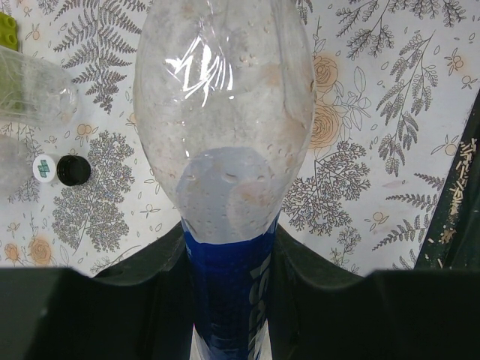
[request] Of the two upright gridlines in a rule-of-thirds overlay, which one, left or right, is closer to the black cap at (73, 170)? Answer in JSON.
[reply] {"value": "left"}
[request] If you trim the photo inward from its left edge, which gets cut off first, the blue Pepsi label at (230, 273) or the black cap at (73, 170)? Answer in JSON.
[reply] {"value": "the black cap"}
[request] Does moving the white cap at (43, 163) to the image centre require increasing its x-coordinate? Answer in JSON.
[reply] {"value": "yes"}
